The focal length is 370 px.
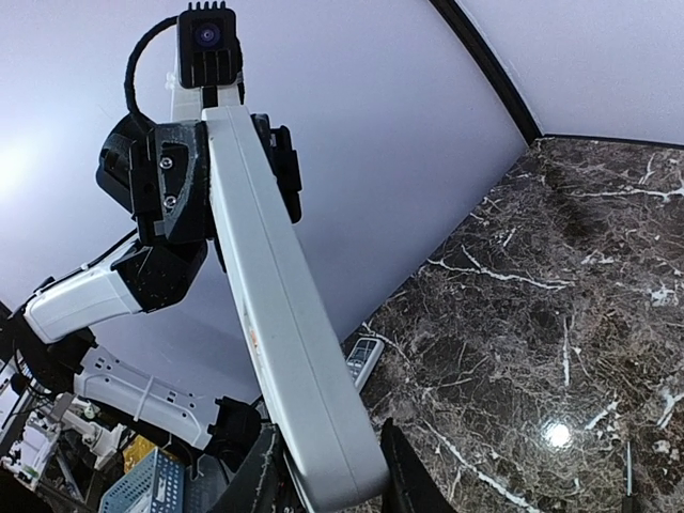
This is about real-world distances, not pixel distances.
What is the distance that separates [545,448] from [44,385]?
582mm

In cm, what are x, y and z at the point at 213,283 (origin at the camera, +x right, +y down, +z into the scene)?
(-19.9, 4.4, 59.1)

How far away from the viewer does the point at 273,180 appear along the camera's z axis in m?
0.12

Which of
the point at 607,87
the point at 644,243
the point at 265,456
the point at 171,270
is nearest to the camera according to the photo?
the point at 265,456

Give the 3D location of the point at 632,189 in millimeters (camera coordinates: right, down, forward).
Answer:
(413, -93, 381)

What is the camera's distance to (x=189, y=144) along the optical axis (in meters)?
0.13

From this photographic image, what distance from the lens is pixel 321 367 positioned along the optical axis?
0.08 m

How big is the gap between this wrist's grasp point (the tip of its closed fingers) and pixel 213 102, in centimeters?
19.3

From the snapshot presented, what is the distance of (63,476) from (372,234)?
3762 millimetres

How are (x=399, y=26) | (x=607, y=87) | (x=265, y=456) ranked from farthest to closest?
(x=399, y=26) → (x=607, y=87) → (x=265, y=456)

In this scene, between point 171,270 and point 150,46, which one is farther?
point 150,46

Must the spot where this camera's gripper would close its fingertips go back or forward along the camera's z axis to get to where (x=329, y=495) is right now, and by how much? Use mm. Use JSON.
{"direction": "back", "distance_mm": 25}

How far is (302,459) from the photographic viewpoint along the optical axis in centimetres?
7.2

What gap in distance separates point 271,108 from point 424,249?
38.2 centimetres

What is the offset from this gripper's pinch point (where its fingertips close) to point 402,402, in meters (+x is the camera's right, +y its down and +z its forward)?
(0.092, 0.138, 0.356)

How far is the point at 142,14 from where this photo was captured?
0.45m

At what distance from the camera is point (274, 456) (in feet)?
0.25

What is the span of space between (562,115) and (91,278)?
0.77m

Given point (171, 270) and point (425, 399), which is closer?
point (171, 270)

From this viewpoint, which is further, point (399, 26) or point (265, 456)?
point (399, 26)

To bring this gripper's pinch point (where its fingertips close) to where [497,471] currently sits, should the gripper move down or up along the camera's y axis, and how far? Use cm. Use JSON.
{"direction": "down", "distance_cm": 15.9}

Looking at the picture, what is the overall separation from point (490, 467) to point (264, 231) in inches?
13.55

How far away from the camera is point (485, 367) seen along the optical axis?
396 millimetres

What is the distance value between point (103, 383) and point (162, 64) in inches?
18.72

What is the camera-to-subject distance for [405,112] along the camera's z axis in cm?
61.0

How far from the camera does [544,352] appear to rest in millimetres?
350

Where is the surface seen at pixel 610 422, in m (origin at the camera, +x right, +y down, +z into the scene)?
(0.252, 0.150, 0.242)
